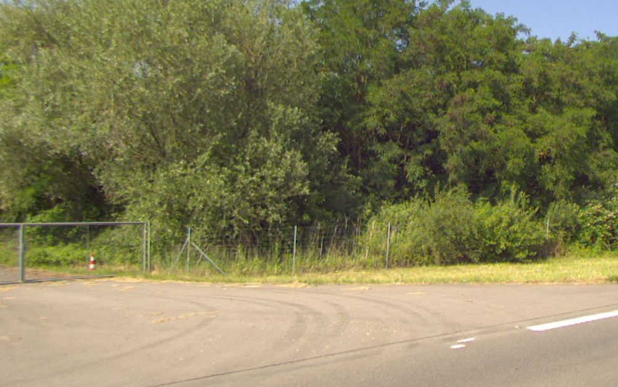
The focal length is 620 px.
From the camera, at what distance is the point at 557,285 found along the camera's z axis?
12.5m

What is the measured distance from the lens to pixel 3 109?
2336 cm

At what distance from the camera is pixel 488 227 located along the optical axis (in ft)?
72.5

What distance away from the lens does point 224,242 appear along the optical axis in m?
20.5

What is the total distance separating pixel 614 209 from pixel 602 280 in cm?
1544

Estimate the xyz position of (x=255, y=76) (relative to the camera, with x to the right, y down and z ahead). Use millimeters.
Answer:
(-2073, -4466, 25367)

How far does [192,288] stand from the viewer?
15.7 metres

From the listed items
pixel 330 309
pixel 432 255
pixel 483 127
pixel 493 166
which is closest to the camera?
pixel 330 309

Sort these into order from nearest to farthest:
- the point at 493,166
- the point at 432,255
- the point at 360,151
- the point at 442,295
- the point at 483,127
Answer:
the point at 442,295, the point at 432,255, the point at 483,127, the point at 493,166, the point at 360,151

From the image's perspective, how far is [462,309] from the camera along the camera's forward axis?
963 centimetres

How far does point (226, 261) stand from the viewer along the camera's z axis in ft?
65.7

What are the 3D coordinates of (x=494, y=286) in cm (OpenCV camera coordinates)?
(392, 189, 1280)

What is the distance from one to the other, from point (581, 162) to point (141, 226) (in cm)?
1995

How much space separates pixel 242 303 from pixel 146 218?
39.5ft

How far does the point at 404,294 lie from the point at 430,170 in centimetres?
1841

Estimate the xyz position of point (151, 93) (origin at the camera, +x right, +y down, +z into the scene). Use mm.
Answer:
(-4586, -2825, 19190)

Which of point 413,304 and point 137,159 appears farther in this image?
point 137,159

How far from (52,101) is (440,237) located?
13.8 meters

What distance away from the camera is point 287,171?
20.7 metres

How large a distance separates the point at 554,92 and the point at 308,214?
49.1 ft

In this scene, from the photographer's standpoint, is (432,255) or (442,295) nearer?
(442,295)

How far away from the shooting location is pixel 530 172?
27103mm

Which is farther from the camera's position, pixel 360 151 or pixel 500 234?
pixel 360 151
